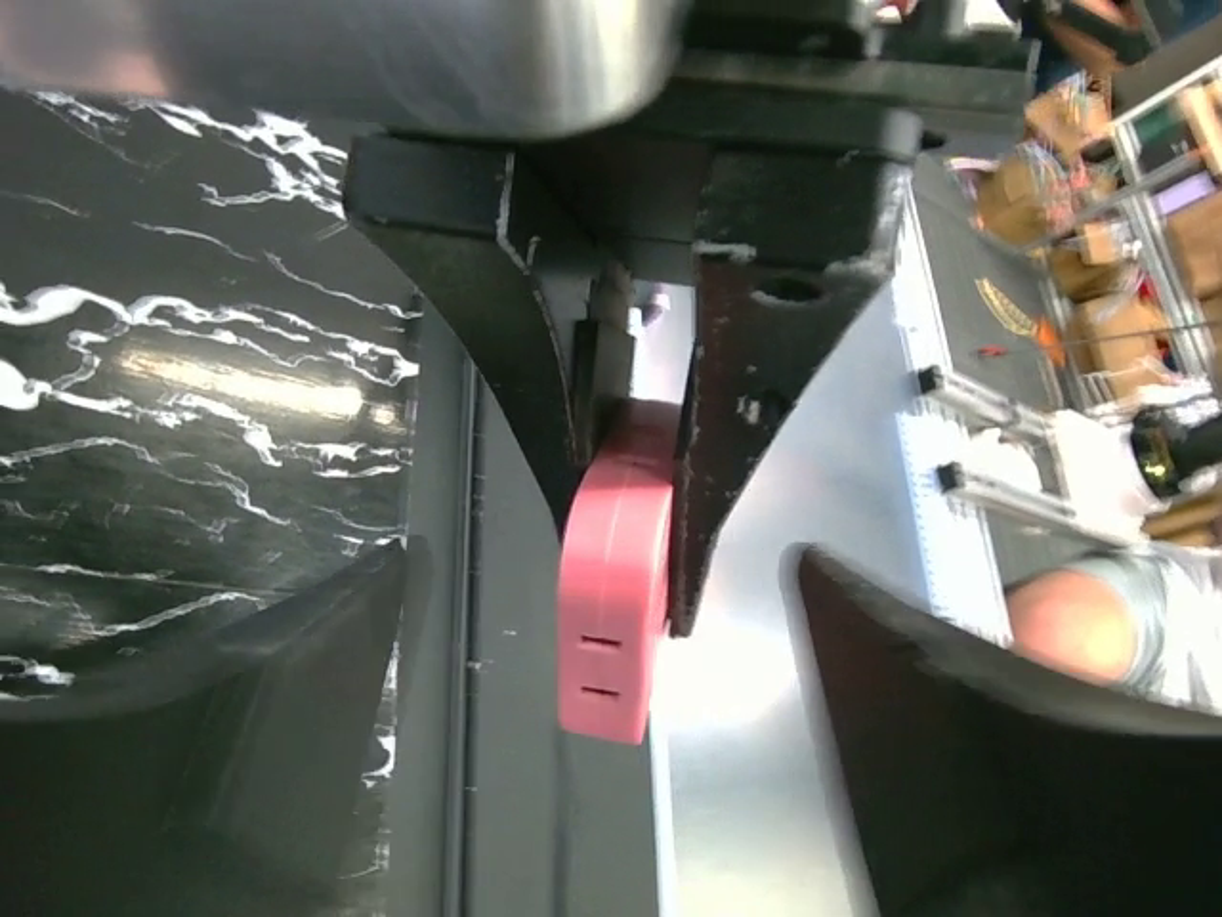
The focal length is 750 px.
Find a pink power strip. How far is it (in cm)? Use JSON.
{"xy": [617, 535], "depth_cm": 12.8}
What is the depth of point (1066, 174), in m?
3.500
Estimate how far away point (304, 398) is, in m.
0.393
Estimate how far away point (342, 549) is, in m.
0.380
